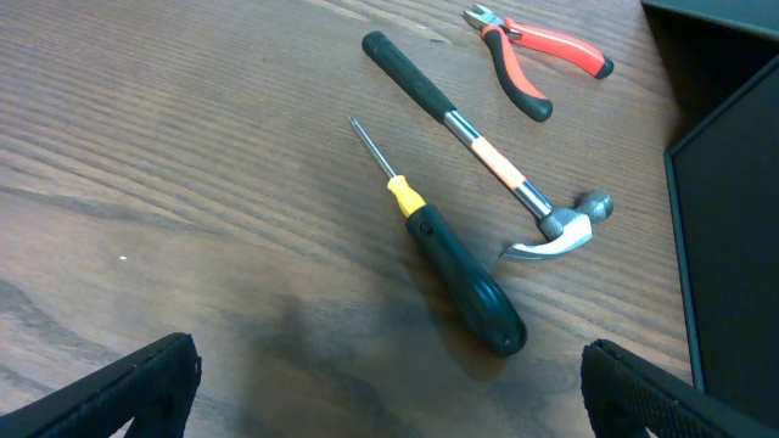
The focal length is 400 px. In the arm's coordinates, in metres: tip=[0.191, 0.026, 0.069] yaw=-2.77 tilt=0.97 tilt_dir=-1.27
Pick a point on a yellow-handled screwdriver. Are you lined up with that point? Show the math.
Yellow-handled screwdriver: at (482, 303)
Going straight down, the gripper lands at: (370, 392)
Gap right in the picture ≈ 0.047 m
Gap up in the picture ≈ 0.034 m
Picture right, in the arm's axes = (cos(yaw), sin(yaw)) = (cos(-2.77), sin(-2.77)) = (-0.932, -0.363)
Picture up, in the arm's axes = (-sin(yaw), cos(yaw)) = (0.363, -0.932)
Move = gap right × picture right + gap up × picture up = 0.047 × (-0.932, -0.363) + 0.034 × (0.363, -0.932) = (-0.031, -0.049) m
New position = tip + move = (0.191, 0.026) + (-0.031, -0.049) = (0.160, -0.023) m
Length of the move = √((-0.031)² + (-0.049)²) = 0.058 m
Lined up (within 0.02 m)? 0.058 ≥ 0.02, so no
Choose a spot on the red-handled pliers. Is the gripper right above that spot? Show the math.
Red-handled pliers: at (502, 31)
Going straight down, the gripper lands at: (370, 392)
Gap right in the picture ≈ 0.082 m
Gap up in the picture ≈ 0.227 m
Picture right, in the arm's axes = (cos(yaw), sin(yaw)) = (cos(-2.77), sin(-2.77)) = (-0.932, -0.363)
Picture up, in the arm's axes = (-sin(yaw), cos(yaw)) = (0.363, -0.932)
Move = gap right × picture right + gap up × picture up = 0.082 × (-0.932, -0.363) + 0.227 × (0.363, -0.932) = (0.006, -0.241) m
New position = tip + move = (0.191, 0.026) + (0.006, -0.241) = (0.197, -0.215) m
Length of the move = √(0.006² + (-0.241)²) = 0.241 m
Lined up (within 0.02 m)? 0.241 ≥ 0.02, so no
